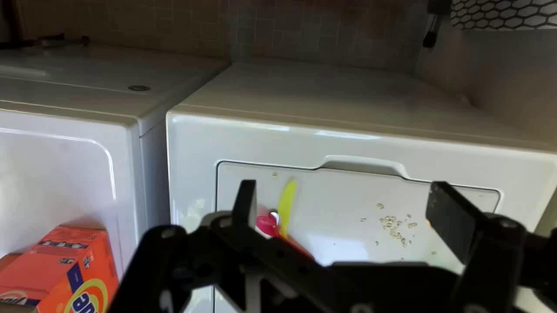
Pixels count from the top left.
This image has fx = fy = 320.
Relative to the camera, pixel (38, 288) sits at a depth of 18.6in.
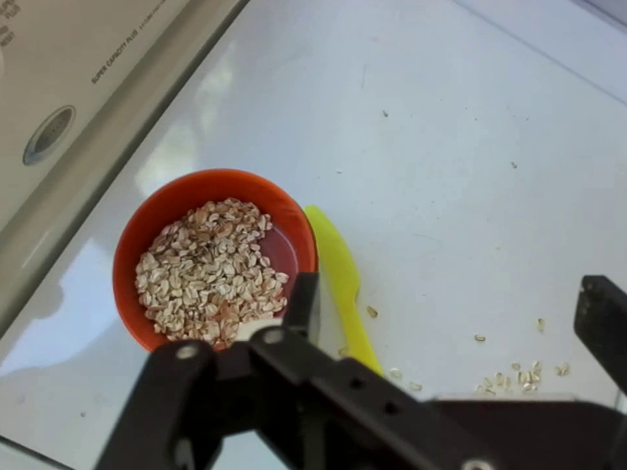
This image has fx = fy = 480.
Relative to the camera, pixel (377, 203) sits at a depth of 15.6in.
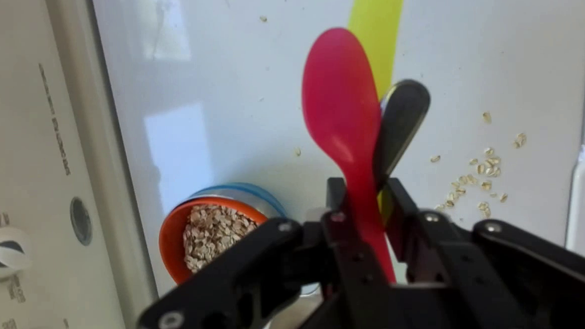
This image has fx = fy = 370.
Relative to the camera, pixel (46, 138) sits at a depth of 12.5in.
